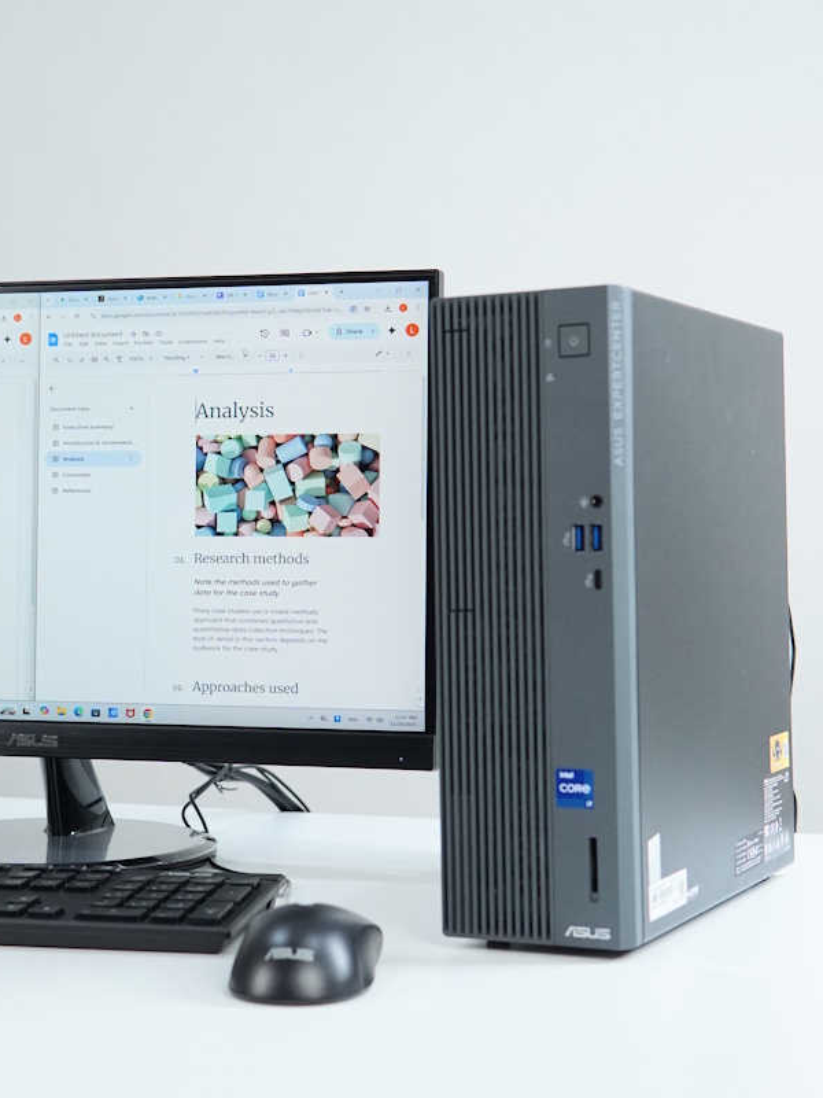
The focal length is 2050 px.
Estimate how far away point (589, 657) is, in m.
1.038
